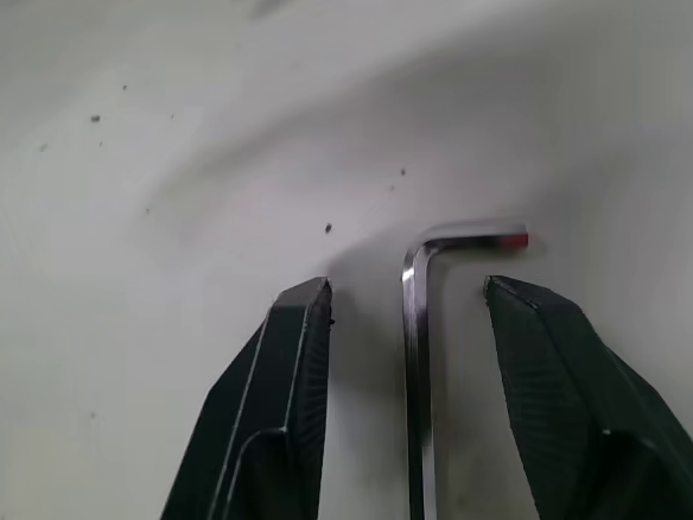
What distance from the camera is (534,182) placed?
10.3 centimetres

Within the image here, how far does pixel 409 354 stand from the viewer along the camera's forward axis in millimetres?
98

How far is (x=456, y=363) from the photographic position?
95 millimetres

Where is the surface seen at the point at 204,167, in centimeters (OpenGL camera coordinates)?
(-3.7, 2.4, -12.4)

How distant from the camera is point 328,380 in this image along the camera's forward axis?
9.8 centimetres

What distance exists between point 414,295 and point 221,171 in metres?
0.06

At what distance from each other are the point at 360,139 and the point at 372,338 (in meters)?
0.05

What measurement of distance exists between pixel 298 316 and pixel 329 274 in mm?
31

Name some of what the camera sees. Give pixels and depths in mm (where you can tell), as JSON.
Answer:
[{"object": "loose hex key", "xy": [417, 376], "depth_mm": 96}, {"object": "table", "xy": [119, 185]}]

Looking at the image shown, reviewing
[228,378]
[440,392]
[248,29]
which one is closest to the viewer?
[228,378]

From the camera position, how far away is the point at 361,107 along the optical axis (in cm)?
11.8

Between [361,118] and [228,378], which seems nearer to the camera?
[228,378]

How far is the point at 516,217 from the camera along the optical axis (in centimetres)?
10.2

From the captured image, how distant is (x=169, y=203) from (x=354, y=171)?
0.05 meters

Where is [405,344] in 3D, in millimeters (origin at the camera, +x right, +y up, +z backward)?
(12, -18, -98)

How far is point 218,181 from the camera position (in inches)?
4.81

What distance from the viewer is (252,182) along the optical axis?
0.12m
